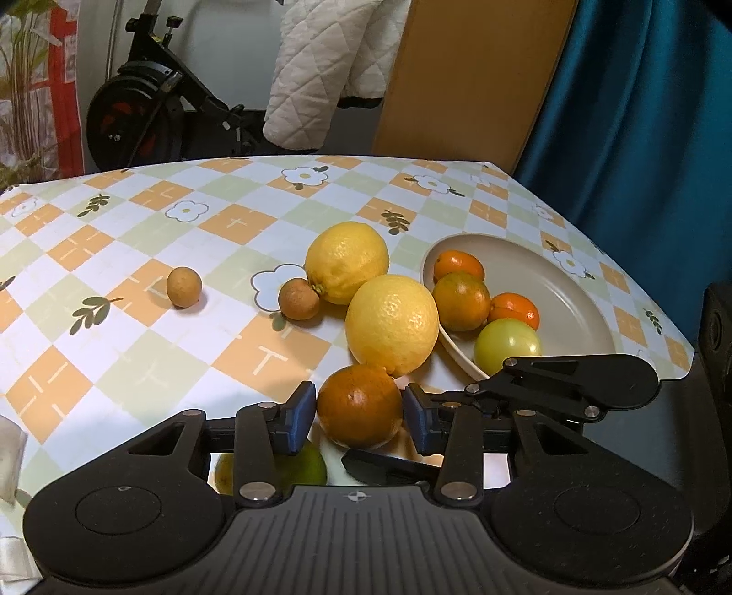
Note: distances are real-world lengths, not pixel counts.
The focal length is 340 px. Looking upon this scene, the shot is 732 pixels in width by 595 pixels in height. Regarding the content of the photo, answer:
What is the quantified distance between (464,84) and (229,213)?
53.1cm

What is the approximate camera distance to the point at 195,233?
274mm

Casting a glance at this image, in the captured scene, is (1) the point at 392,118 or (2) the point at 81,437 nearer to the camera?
(2) the point at 81,437

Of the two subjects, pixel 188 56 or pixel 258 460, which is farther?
pixel 188 56

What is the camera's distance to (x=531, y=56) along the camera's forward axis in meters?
0.467

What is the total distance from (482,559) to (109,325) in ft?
0.796

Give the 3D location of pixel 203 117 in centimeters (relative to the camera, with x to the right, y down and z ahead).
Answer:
(-49.4, -61.6, 88.6)

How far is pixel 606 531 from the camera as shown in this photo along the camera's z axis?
3.9cm

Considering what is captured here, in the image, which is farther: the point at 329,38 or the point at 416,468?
the point at 329,38

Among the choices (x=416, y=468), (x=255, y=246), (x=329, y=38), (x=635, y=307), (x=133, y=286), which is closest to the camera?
(x=416, y=468)

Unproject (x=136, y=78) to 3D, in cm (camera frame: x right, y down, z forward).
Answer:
(-71.2, -74.3, 73.0)

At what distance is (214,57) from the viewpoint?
3.110ft

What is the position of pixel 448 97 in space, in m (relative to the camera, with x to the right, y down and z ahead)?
(0.176, -0.417, 0.563)

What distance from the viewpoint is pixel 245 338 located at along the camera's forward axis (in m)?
0.212

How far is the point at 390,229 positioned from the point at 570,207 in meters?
0.505

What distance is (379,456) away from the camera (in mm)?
140

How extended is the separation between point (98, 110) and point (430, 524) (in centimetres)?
141.5

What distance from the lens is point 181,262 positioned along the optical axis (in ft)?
0.805

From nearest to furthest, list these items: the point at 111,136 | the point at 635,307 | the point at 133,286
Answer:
the point at 133,286
the point at 635,307
the point at 111,136

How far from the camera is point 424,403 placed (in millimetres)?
121

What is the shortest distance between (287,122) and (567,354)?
74.5 centimetres

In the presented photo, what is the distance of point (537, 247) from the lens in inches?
15.54

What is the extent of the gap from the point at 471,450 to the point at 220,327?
18.2cm
